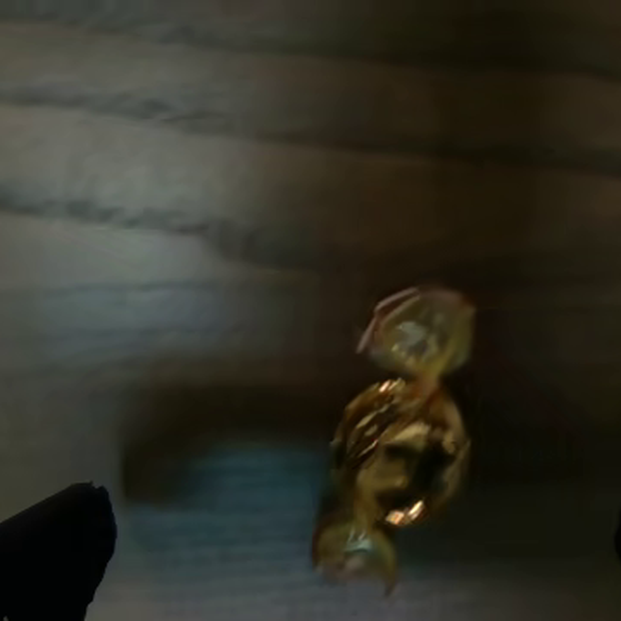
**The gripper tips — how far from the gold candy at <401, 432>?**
1.2 cm

